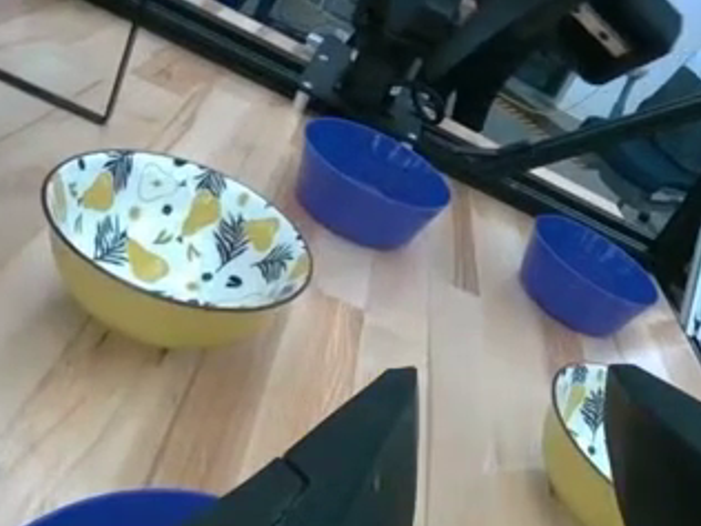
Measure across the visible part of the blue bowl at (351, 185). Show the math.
Actual size ≈ 10.0 cm
Edge pixels: (302, 155), (431, 219)
Size in pixels = √((431 − 302)² + (219 − 155)²) = 144 px
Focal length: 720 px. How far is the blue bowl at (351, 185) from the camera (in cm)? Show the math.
Distance from the camera = focal length × actual size ÷ size in pixels = 720 × 10.0 ÷ 144 = 50.0 cm
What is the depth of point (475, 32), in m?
0.324
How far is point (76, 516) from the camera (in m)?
0.204
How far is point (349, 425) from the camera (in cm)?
8.3
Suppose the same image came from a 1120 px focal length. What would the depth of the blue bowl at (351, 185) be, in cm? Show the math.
Distance from the camera = focal length × actual size ÷ size in pixels = 1120 × 10.0 ÷ 144 = 77.8 cm
